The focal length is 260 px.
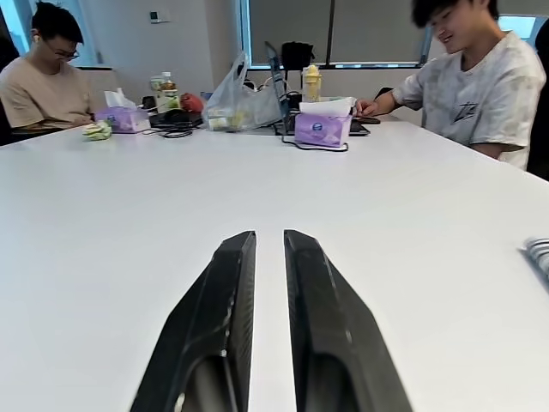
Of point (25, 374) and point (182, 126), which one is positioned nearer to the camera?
point (25, 374)

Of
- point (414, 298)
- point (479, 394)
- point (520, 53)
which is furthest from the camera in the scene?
point (520, 53)

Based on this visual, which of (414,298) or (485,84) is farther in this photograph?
(485,84)

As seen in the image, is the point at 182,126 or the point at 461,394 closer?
the point at 461,394

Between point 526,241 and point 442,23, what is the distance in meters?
0.827

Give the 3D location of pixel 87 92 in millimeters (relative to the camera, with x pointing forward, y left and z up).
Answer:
(1399, 1002, 694)

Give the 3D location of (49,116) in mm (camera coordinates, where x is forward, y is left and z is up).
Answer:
(1210, 1048, 491)

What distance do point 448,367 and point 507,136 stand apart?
34.61 inches

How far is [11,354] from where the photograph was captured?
0.563 ft

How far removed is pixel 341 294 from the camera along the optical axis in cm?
6.3

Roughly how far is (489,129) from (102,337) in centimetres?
102.8

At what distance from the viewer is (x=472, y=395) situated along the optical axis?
150mm

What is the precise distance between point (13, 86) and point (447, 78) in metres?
1.709

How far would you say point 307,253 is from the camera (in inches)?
2.93

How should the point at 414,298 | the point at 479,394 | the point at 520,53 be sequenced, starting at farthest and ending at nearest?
1. the point at 520,53
2. the point at 414,298
3. the point at 479,394

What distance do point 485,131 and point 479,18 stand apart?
335mm

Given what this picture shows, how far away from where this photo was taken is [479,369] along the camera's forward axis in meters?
0.163

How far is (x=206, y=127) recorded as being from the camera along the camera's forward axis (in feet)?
2.880

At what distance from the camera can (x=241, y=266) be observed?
0.234 feet

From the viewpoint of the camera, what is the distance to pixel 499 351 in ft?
0.571

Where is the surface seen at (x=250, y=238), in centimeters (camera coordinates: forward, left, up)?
(8.8, 0.8, -0.6)

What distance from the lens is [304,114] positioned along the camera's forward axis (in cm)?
65.2

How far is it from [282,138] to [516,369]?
666 mm
